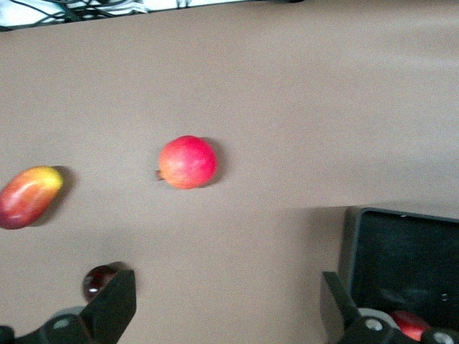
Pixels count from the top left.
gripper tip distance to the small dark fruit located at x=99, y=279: 363 millimetres
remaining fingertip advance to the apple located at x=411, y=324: 221 millimetres
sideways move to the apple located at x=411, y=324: 219 millimetres right
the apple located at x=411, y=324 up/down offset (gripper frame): 156 millimetres down
